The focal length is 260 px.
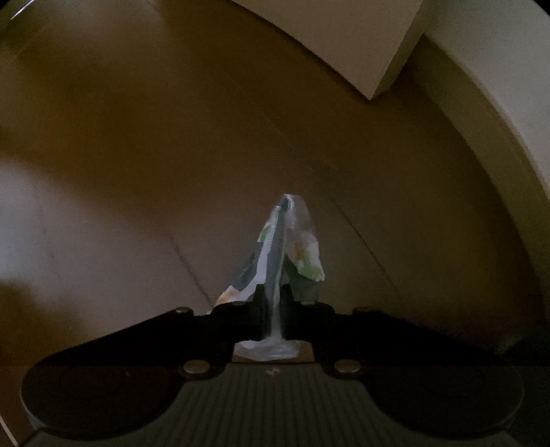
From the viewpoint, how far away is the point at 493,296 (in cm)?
19.7

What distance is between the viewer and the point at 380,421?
40mm

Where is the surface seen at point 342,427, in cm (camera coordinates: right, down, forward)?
(1.3, 4.0, 4.0)

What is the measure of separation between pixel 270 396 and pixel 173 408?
0.073 feet

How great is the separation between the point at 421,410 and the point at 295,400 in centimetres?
3.0

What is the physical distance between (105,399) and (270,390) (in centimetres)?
4.0

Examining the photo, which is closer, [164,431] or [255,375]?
[164,431]

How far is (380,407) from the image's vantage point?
44 millimetres

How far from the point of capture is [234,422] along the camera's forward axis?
0.042 metres

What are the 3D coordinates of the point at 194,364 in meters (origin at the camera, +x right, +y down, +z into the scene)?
(-0.023, 0.036, 0.060)

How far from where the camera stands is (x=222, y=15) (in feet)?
0.808

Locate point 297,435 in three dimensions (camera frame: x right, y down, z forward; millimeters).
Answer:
(4, 40, 39)

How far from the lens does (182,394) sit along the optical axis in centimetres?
4.8

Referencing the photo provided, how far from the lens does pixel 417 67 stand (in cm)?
22.3

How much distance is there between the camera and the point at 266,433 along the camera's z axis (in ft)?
0.129

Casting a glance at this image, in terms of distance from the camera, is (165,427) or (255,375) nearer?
(165,427)

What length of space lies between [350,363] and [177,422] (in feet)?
0.149

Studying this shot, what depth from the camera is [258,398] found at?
0.049 m

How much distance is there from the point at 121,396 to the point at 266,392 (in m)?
0.035

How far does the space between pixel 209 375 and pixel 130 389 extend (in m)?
0.021
